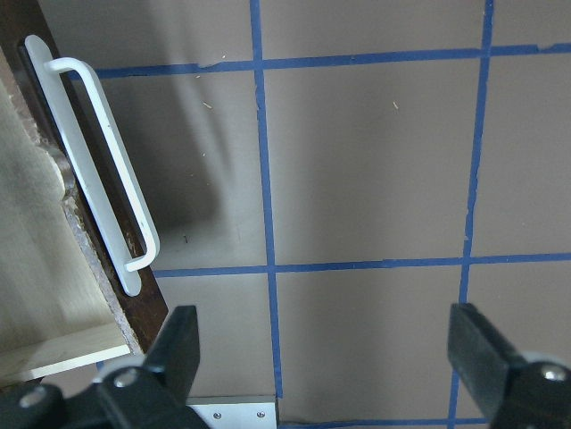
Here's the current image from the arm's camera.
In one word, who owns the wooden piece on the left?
Unknown
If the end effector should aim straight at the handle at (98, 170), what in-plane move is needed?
left by 16 centimeters, up by 4 centimeters
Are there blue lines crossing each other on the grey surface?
Yes, there are.
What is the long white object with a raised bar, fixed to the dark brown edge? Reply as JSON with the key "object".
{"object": "handle"}
